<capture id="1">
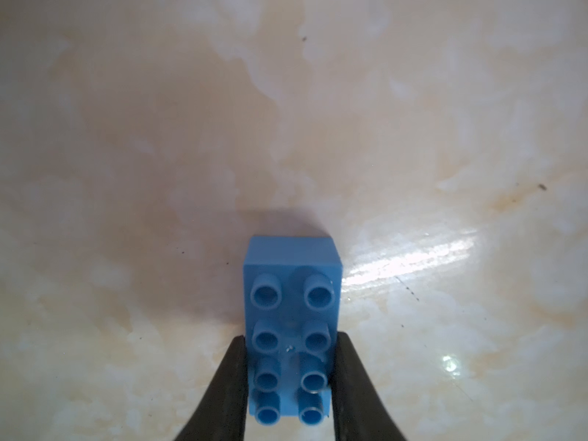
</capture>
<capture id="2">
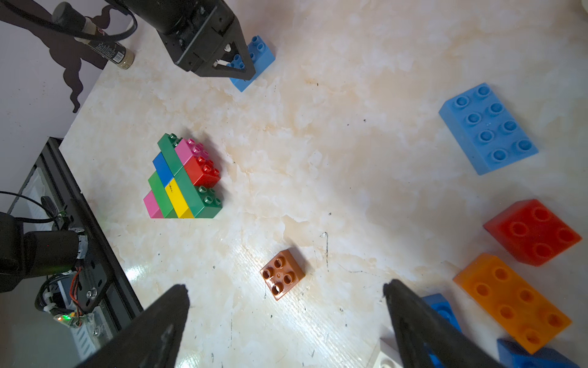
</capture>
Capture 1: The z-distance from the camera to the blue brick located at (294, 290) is 3.1 inches.
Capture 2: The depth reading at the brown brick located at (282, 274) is 8.1 inches.
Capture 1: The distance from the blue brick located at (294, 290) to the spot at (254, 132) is 2.0 inches.
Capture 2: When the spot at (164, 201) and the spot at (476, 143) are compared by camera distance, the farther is the spot at (164, 201).
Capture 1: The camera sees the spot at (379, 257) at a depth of 3.9 inches.
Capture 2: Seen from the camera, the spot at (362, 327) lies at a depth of 7.4 inches.
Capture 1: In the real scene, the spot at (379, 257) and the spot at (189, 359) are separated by 3.7 inches, point to point.
